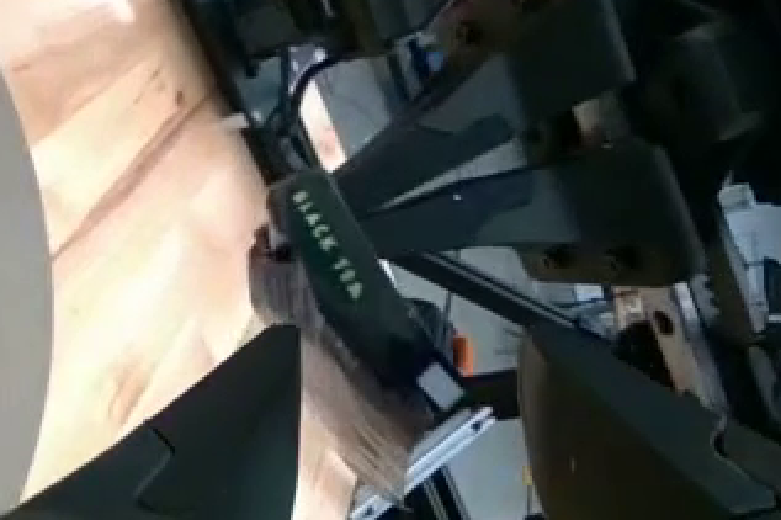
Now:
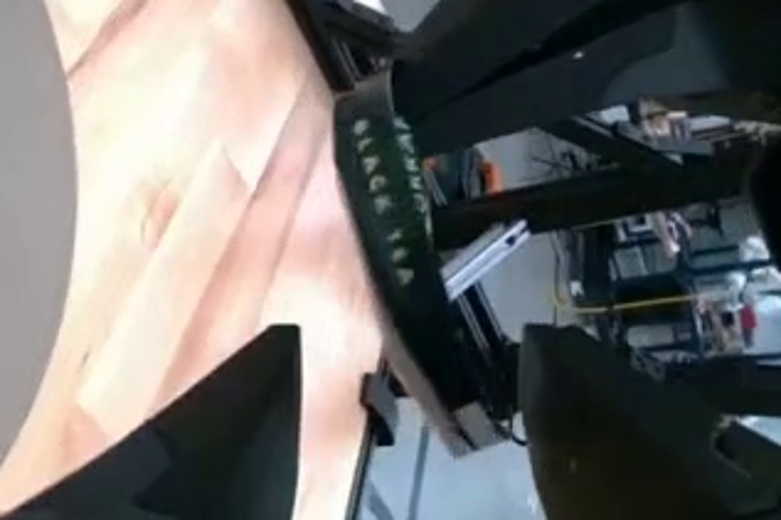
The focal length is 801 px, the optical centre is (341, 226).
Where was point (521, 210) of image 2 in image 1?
[486, 398]
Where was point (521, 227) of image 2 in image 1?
[486, 414]
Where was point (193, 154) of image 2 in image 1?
[166, 332]
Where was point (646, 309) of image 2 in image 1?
hidden
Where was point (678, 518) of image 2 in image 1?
on the gripper
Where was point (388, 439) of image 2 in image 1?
out of view
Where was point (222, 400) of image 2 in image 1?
on the gripper
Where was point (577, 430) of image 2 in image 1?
on the gripper
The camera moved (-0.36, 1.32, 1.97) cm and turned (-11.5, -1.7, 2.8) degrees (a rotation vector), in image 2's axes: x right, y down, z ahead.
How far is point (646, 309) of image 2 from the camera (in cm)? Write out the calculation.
Match in image 1: hidden, so can't triangulate
Depth by eye ≈ 451.3 cm
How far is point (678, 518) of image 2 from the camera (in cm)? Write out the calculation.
Match in image 1: it moves with the camera, so can't triangulate
Depth by eye ≈ 6.5 cm
